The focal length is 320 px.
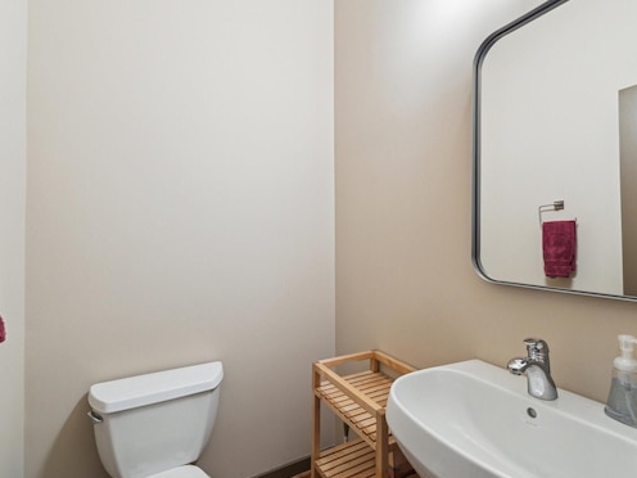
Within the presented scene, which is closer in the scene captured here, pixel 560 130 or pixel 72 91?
pixel 560 130

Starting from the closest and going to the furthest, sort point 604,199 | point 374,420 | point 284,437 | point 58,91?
point 604,199
point 374,420
point 58,91
point 284,437

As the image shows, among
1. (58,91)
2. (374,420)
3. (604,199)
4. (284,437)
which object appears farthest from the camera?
(284,437)

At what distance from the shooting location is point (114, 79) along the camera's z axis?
128 centimetres

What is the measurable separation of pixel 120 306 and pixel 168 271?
21 cm

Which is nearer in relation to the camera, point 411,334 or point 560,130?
point 560,130

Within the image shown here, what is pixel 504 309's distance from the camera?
0.88 m

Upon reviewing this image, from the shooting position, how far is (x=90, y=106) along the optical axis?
1.25 m

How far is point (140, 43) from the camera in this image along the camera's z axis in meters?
1.31

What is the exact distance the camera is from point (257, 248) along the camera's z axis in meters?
1.52

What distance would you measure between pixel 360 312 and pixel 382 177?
628 mm

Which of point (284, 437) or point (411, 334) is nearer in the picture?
point (411, 334)

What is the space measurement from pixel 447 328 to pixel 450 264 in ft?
0.71

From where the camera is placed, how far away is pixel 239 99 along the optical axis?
4.83 feet

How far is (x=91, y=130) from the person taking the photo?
4.11ft

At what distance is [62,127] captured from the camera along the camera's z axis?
3.99 ft

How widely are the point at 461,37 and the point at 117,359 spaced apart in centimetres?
168

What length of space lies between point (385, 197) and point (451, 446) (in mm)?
929

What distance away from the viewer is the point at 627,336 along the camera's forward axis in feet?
2.02

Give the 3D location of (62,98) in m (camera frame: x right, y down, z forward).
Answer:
(-0.92, -0.51, 1.21)

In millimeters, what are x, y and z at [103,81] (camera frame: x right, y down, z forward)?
(-809, -599, 1262)

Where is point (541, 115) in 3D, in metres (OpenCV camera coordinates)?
(0.59, -0.33, 0.80)

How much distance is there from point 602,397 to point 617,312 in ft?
0.65
